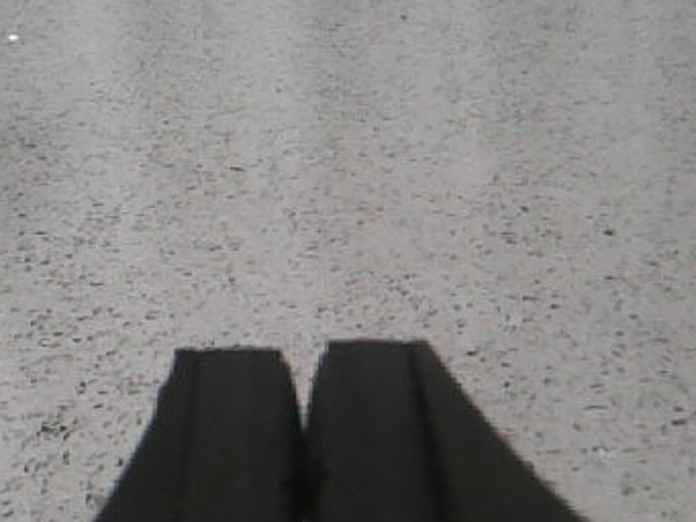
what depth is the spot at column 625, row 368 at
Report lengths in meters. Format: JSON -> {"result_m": 0.256}
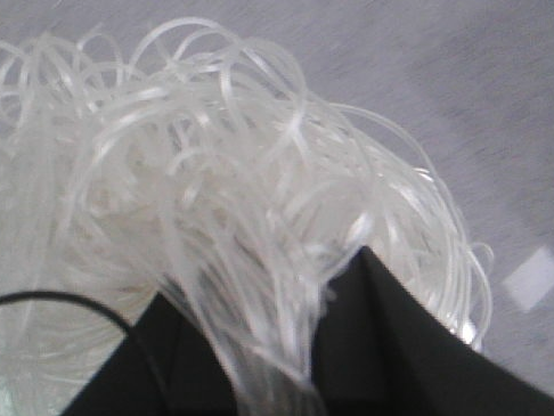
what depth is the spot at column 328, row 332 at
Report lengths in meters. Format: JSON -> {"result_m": 0.095}
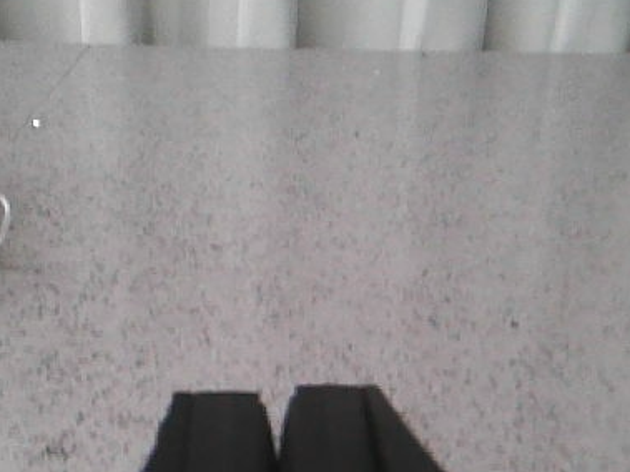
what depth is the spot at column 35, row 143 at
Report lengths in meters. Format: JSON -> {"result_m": 0.469}
